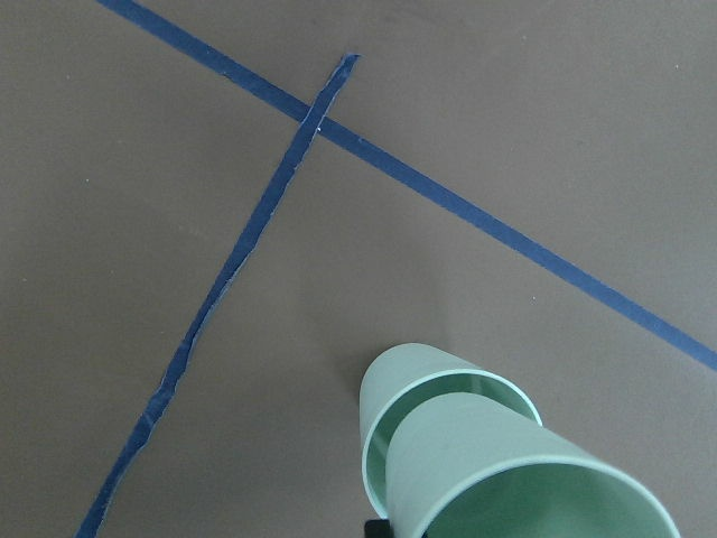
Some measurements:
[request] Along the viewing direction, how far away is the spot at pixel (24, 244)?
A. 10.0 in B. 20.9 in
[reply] A
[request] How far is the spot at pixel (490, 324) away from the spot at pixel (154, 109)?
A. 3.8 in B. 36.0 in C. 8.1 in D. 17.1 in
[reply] C
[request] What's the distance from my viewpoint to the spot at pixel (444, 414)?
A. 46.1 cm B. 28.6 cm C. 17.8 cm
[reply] C
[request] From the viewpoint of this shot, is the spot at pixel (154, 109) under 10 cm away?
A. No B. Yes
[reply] A
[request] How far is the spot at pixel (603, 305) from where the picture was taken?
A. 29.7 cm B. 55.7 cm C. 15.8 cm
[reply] A
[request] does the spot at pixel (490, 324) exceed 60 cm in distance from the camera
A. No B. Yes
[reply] A
